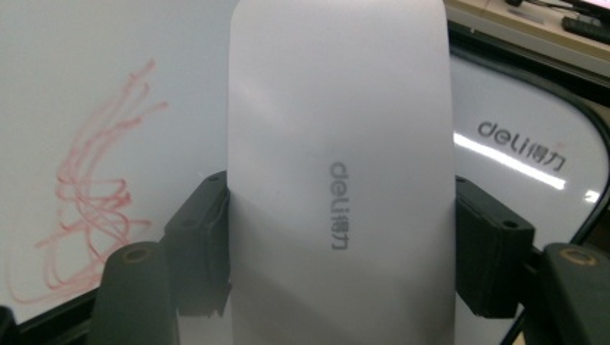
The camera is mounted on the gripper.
At which pixel can you see the red scribbles, and how far away, in cm?
Answer: column 94, row 194, 17 cm
how far away is the point at column 99, row 226 from the camera in this shot
Measure in cm. A rough figure will do.
Answer: Somewhere near 17 cm.
Point to the whiteboard.
Answer: column 56, row 71
Find an eraser. Give the pixel, then the depth in cm.
Answer: column 338, row 173, 8 cm
Could you estimate how far the point at column 425, row 181 is from the camera (cm)? A rough figure will do.
Answer: Close to 8 cm.
